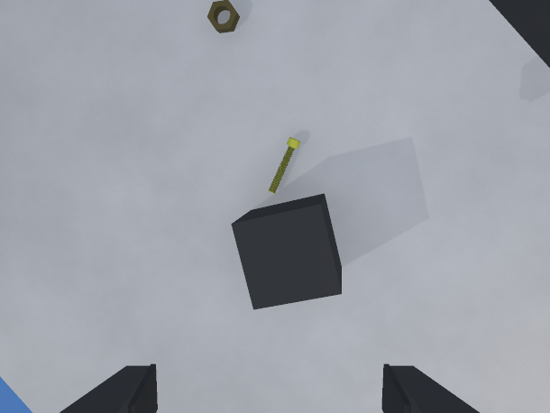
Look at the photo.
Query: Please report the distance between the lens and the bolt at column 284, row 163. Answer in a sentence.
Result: It's about 25.9 cm away.
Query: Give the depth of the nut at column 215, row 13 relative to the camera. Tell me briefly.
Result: Around 25.3 cm.
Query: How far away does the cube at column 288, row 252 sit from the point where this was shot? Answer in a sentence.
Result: I'd estimate 22.1 cm.
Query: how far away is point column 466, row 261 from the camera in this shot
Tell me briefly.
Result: 25.5 cm from the camera.
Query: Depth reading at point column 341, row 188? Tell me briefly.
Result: About 26.1 cm from the camera.
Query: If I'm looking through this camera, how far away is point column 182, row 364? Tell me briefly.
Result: Estimated at 29.7 cm.
